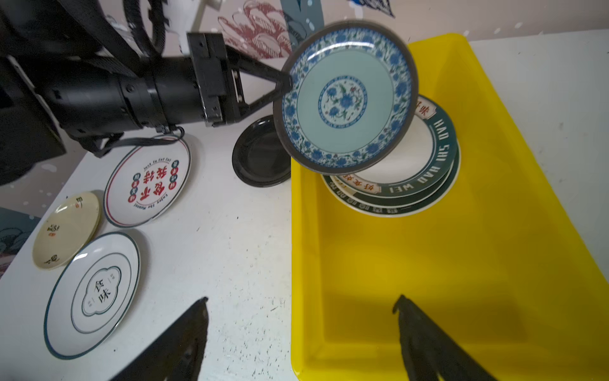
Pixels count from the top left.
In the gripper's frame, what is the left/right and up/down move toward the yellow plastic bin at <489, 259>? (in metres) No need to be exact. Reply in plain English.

Aligning the claw with the yellow plastic bin at <489, 259> in the end effector's frame takes 0.22 metres to the right and 0.10 metres down.

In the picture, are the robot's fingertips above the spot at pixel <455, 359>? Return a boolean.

True.

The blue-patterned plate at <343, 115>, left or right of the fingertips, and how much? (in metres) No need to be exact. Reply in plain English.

Relative to the jaws, the side-to-side position of the blue-patterned plate at <343, 115> is 0.05 metres to the right.

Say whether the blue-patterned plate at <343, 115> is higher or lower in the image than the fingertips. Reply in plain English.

In the image, the blue-patterned plate at <343, 115> appears higher than the fingertips.

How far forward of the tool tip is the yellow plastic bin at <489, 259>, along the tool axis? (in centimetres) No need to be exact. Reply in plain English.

In the pointing direction, the distance still to close between the jaws and the yellow plastic bin at <489, 259> is 13 centimetres.

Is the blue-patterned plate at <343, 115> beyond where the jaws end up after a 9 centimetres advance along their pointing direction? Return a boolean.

True

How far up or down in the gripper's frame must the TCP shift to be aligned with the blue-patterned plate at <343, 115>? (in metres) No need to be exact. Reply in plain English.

In the gripper frame, the vertical correction needed to align with the blue-patterned plate at <343, 115> is 0.05 metres up.

